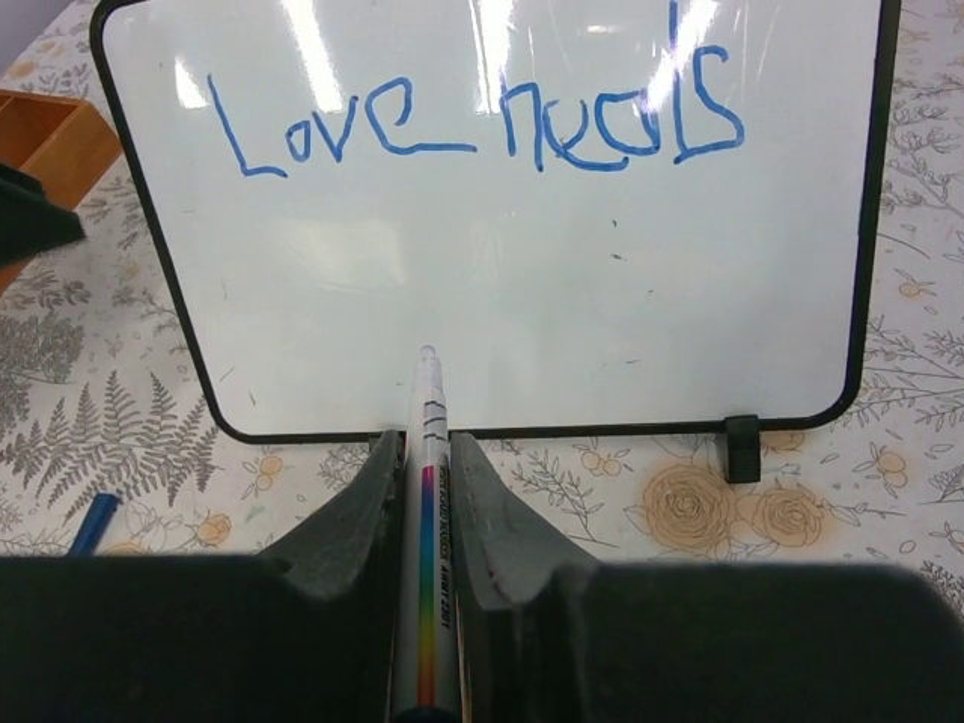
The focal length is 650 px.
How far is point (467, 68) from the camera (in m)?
0.235
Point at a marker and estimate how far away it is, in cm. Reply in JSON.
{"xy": [425, 663], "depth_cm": 8.4}
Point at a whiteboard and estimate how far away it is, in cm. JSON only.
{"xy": [546, 184], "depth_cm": 24.7}
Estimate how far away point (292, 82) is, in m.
0.252
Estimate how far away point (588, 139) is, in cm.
23.8
